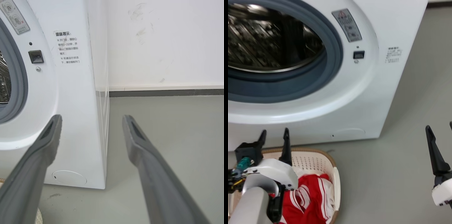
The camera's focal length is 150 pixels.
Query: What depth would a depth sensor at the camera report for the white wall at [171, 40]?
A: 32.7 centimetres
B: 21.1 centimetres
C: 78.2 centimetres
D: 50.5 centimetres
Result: C
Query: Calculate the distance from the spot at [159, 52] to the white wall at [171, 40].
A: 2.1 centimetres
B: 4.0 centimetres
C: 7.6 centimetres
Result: C
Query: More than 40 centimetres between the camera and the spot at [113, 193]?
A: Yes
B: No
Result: A
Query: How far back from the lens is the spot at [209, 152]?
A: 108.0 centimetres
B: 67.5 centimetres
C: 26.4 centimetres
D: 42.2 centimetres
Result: B
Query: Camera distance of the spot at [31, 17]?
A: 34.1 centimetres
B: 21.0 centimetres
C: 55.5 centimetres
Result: B
